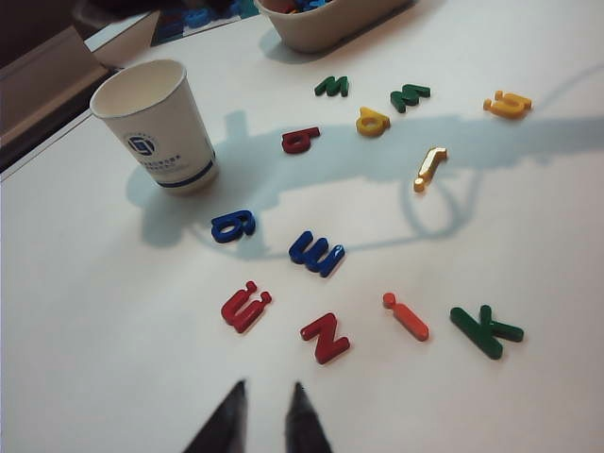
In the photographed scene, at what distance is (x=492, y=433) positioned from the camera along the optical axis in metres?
0.190

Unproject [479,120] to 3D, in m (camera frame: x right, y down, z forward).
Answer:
(0.129, -0.081, 0.326)

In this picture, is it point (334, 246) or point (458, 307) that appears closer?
point (458, 307)

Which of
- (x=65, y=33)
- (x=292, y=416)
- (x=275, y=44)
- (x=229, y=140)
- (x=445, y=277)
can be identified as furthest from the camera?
(x=65, y=33)

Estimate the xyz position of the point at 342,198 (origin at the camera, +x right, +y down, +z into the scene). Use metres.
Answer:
(0.023, -0.021, 0.307)

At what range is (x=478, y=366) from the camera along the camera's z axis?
0.210 m

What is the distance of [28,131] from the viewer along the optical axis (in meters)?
0.505

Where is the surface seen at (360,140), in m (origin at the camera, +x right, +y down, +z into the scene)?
(0.040, -0.071, 0.345)

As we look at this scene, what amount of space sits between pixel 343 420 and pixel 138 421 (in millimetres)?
114

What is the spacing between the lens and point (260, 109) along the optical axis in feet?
1.346

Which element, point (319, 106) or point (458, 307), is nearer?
point (458, 307)

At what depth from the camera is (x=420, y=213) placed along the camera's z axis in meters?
0.281

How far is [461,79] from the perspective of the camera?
36.4cm

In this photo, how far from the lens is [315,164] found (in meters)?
0.339

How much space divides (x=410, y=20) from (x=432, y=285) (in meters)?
0.329

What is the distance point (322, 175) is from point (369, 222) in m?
0.064

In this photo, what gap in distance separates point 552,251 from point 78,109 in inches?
20.11

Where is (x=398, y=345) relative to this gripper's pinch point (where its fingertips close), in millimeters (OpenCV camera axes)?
(56, 24, 131)

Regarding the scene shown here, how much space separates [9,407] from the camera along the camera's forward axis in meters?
0.260

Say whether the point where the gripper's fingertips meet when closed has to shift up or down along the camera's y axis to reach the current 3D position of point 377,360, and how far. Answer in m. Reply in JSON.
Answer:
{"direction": "down", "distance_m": 0.031}

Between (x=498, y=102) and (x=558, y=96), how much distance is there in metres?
0.042

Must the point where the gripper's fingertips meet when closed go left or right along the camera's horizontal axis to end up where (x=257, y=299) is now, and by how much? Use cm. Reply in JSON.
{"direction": "left", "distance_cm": 2.4}

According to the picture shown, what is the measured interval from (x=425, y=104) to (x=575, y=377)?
0.234 m

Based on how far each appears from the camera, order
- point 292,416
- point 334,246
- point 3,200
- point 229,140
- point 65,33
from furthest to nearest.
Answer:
1. point 65,33
2. point 3,200
3. point 229,140
4. point 334,246
5. point 292,416

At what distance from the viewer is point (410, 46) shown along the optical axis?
419mm

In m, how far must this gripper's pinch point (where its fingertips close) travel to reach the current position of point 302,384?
0.138

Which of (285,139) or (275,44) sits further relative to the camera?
(275,44)
